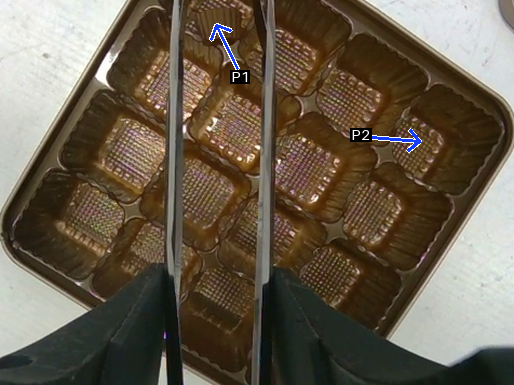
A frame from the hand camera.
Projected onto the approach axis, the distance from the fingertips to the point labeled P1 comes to 14.2 cm.
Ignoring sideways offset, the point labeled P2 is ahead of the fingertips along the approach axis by 11.2 cm.
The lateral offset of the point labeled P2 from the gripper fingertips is 10.9 cm to the right.
